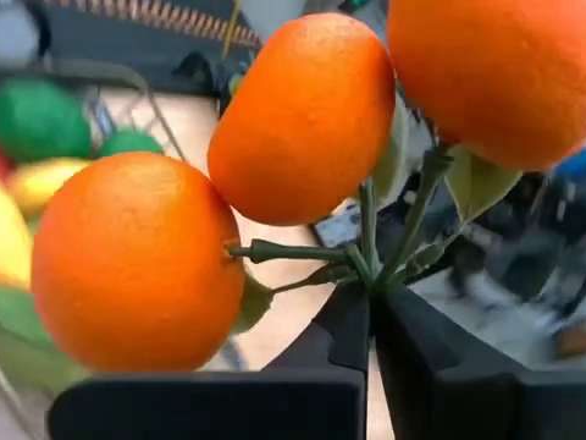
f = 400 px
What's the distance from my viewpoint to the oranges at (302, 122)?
Close to 8 cm.
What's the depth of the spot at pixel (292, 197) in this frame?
Estimated at 9 cm.
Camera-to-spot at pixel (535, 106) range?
It's 7 cm away.
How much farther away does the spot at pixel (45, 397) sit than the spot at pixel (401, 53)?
It's 27 cm farther away.
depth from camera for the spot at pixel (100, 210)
The camera is 8 cm from the spot at pixel (100, 210).
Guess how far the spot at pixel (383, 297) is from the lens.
It's 9 cm away.
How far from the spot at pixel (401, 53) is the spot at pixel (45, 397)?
Close to 40 cm.
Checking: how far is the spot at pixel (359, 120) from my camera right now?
8 cm.
